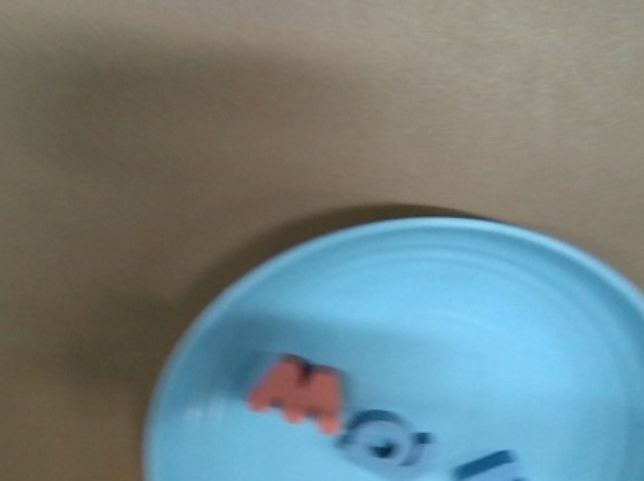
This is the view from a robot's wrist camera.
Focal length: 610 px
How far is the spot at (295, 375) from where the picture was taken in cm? I'd say 21.4 centimeters.
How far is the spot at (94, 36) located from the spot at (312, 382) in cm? Around 13.5 centimeters.
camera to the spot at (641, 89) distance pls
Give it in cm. Roughly 19.3 centimeters from the viewpoint.
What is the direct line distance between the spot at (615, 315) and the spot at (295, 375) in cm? Somewhere around 11.1 centimeters.
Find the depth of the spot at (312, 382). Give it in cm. That's 21.4 centimeters.
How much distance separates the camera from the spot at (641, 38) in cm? The camera is 18.9 centimeters from the spot at (641, 38).
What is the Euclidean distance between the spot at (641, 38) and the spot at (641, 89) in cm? Close to 1.5 centimeters.
